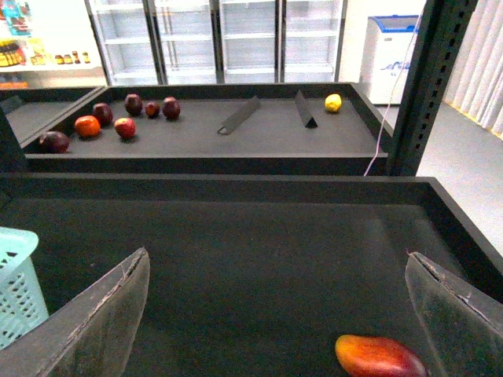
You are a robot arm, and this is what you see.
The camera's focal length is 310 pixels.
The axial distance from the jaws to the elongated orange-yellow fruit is 18 centimetres.
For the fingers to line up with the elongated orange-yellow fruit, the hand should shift 15 centimetres to the right.
